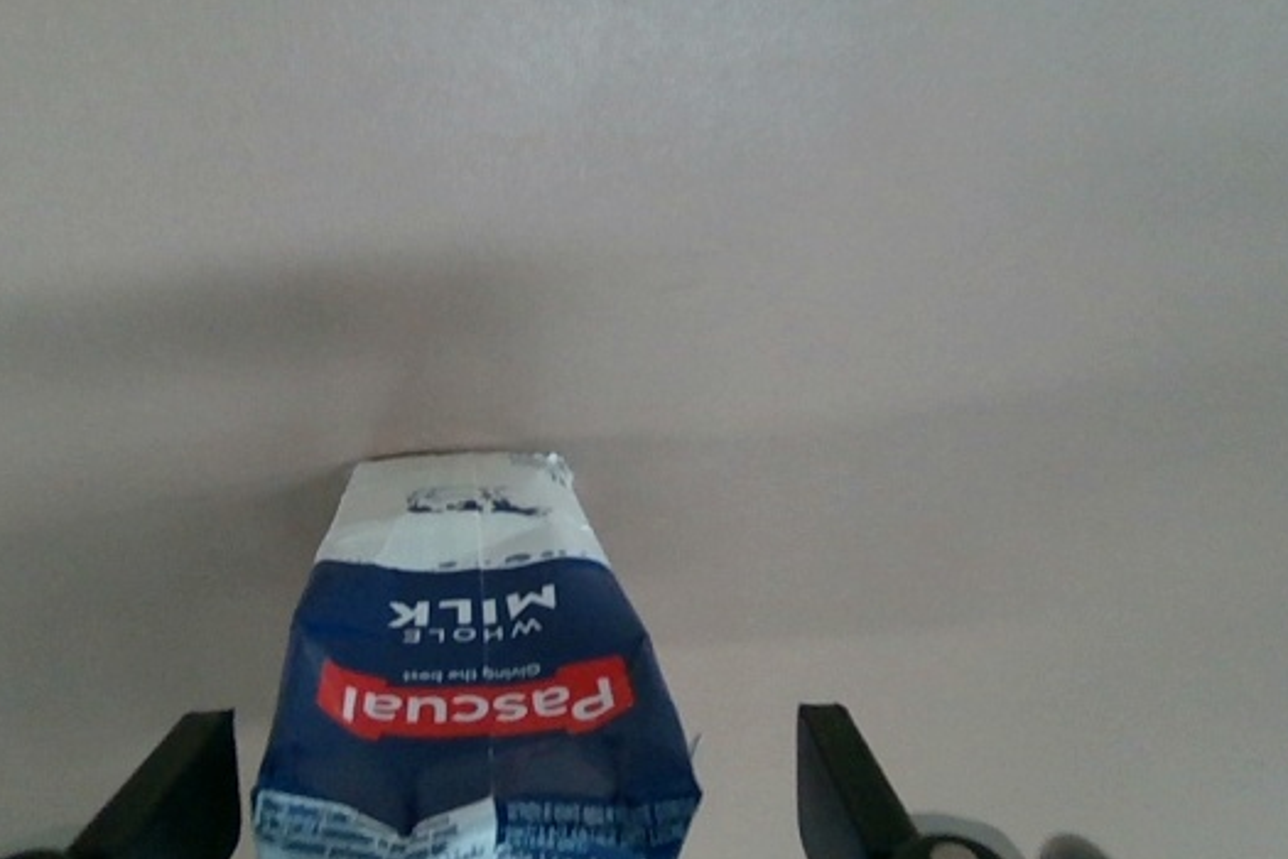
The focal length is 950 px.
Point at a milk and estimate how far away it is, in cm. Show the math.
Location: (477, 754)
Opposite edges: (278, 705), (673, 705)
Apparent span = 673 - 278 = 395 px
Actual span: about 6.6 cm
Depth = focal length * actual span / apparent span = 950 * 6.6 / 395 = 15.9 cm
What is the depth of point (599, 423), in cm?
32.9
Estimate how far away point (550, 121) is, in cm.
30.4
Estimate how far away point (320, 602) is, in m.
0.198
